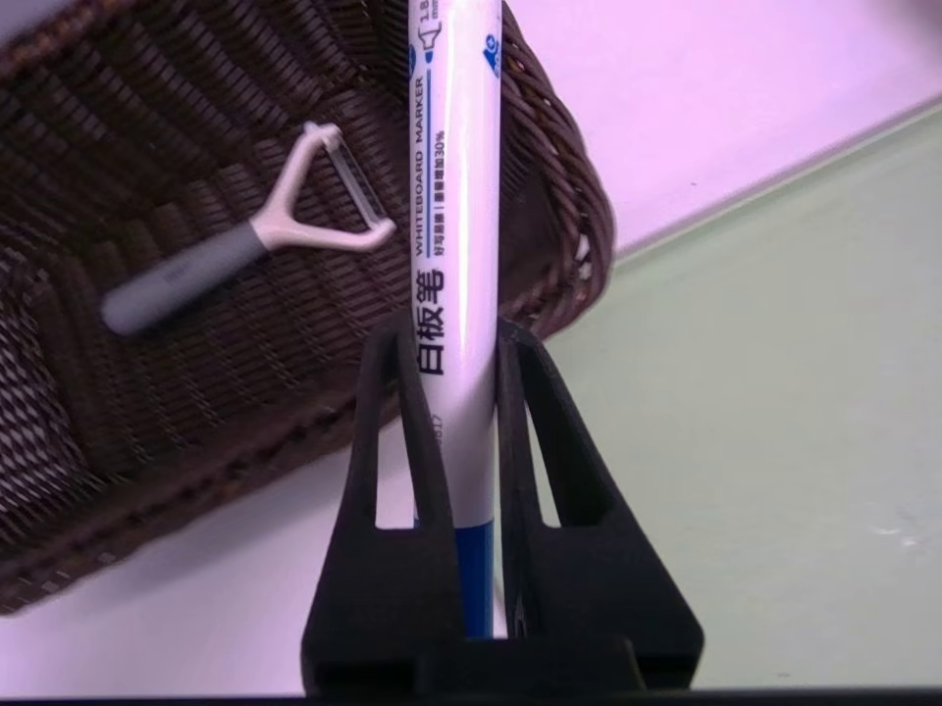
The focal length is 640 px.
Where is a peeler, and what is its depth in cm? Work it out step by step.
Pixel: (192, 273)
Endpoints: (104, 321), (362, 173)
Apparent size = √((362 − 104)² + (321 − 173)²) = 297 px
Actual size ≈ 14.3 cm
Depth = focal length × actual size ÷ apparent size = 640 × 14.3 ÷ 297 = 30.8 cm
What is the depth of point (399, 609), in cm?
7.0
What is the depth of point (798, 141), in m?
0.28
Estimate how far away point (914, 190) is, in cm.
26.3
